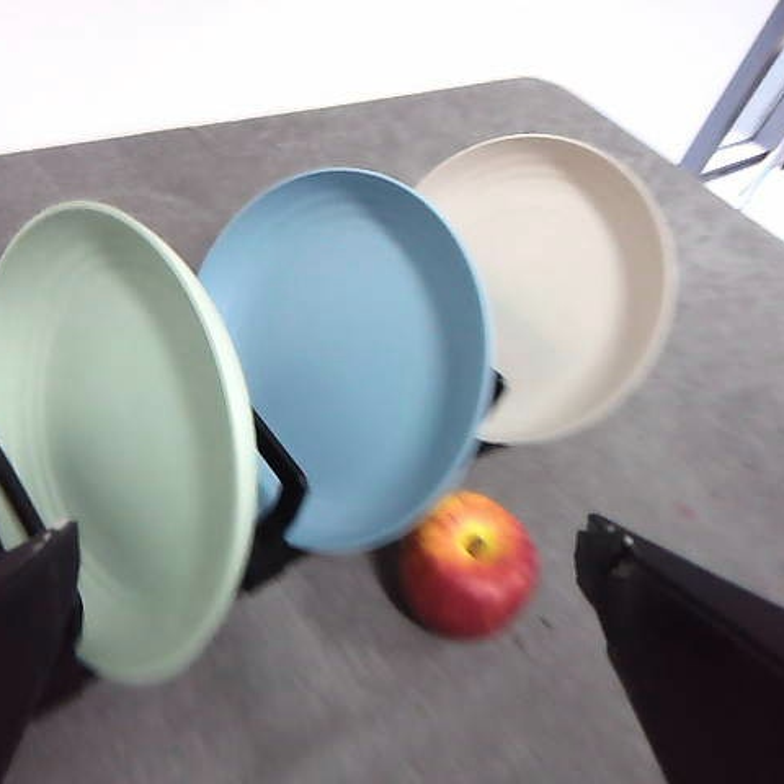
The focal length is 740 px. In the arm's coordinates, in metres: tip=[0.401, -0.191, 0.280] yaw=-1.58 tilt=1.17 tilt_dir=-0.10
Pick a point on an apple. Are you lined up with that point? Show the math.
Apple: at (471, 556)
Spot straight below the gripper: below the picture
Offset right in the picture ≈ 0.112 m
Offset up in the picture ≈ 0.137 m
Picture right, in the arm's axes = (cos(yaw), sin(yaw)) = (cos(-1.58), sin(-1.58)) = (-0.009, -1.000)
Picture up, in the arm's axes = (-sin(yaw), cos(yaw)) = (1.000, -0.009)
Move = offset right × picture right + offset up × picture up = 0.112 × (-0.009, -1.000) + 0.137 × (1.000, -0.009) = (0.136, -0.113) m
Target = tip + move = (0.401, -0.191) + (0.136, -0.113) = (0.537, -0.304) m
Length of the move = √(0.136² + (-0.113)²) = 0.177 m
Lined up (within 0.02 m)? 0.177 ≥ 0.02, so no
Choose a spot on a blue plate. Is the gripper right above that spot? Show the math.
Blue plate: at (343, 286)
Spot straight below the gripper: below the picture
Offset right in the picture ≈ 0.033 m
Offset up in the picture ≈ 0.262 m
Picture right, in the arm's axes = (cos(yaw), sin(yaw)) = (cos(-1.58), sin(-1.58)) = (-0.009, -1.000)
Picture up, in the arm's axes = (-sin(yaw), cos(yaw)) = (1.000, -0.009)
Move = offset right × picture right + offset up × picture up = 0.033 × (-0.009, -1.000) + 0.262 × (1.000, -0.009) = (0.262, -0.035) m
Target = tip + move = (0.401, -0.191) + (0.262, -0.035) = (0.663, -0.226) m
Length of the move = √(0.262² + (-0.035)²) = 0.264 m
Lined up (within 0.02 m)? 0.264 ≥ 0.02, so no
